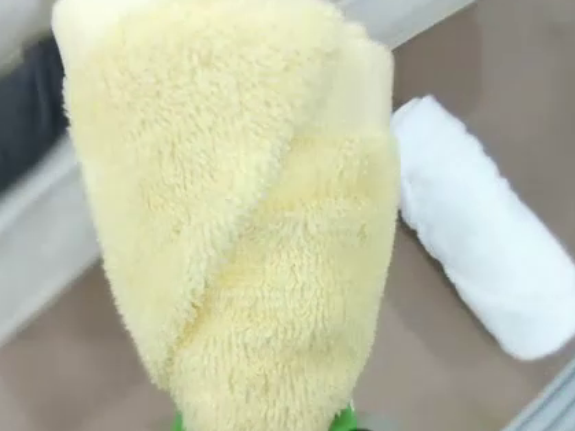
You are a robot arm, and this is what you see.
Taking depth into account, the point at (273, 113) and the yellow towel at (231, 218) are 2.0 cm apart.
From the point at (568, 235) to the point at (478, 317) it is 12.2 cm.
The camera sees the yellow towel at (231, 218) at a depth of 8.8 cm.
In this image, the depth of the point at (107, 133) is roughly 8.6 cm.
